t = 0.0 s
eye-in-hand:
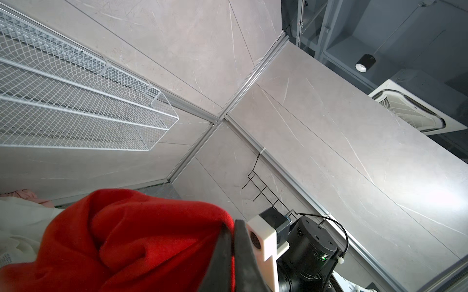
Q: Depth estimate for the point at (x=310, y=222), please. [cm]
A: It's about 25.5 centimetres away.
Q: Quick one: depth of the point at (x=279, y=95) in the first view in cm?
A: The point at (x=279, y=95) in the first view sits about 80.1 centimetres away.
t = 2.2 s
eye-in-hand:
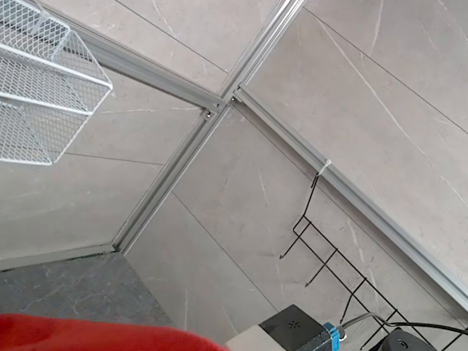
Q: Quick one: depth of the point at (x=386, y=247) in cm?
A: The camera is 72.6 centimetres from the point at (x=386, y=247).
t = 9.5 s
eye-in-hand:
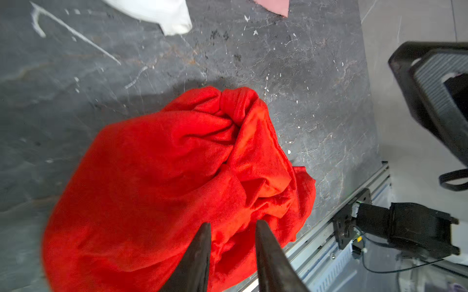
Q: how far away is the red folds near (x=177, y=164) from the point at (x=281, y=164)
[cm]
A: Close to 13.3 centimetres.
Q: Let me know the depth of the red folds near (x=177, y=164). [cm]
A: I'd say 14.9 centimetres.
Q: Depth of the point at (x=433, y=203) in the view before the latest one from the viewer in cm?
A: The depth is 69.7 centimetres.
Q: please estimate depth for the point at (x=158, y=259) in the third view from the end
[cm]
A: 8.7 centimetres from the camera.
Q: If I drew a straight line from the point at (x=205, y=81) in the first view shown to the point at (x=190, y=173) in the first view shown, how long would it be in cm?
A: Just about 50.6 centimetres.
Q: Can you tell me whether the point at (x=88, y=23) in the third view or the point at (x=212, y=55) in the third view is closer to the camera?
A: That's the point at (x=88, y=23) in the third view.
